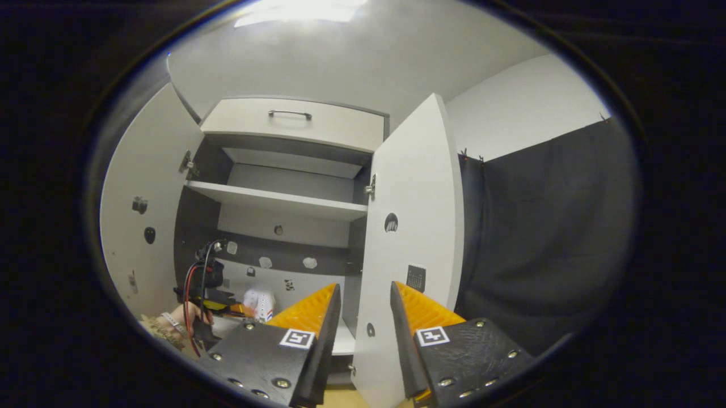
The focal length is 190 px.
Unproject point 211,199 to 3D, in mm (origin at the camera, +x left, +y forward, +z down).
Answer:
(493, 443, -31)

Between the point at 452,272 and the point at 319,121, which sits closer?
the point at 452,272

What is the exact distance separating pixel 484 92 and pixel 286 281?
2.142 m

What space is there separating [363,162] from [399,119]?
199.3cm

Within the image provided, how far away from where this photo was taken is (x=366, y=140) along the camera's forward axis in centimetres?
41.6

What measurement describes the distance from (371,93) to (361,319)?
206.4cm

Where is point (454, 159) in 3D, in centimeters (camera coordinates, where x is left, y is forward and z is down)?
(-9.7, 17.2, -5.9)

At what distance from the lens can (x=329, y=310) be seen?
9.7 cm

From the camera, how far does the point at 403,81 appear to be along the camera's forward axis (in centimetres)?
138.6

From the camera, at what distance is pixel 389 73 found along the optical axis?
129.3 centimetres

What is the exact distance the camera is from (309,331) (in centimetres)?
7.3

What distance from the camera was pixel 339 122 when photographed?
1.340 feet

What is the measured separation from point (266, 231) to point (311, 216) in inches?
7.03

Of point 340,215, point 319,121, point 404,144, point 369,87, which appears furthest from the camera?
point 369,87

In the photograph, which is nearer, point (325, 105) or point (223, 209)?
point (325, 105)

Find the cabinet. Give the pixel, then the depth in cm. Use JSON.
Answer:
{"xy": [295, 198], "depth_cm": 36.7}

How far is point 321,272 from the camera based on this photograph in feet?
1.962

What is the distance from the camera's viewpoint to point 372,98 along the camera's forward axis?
1.667m
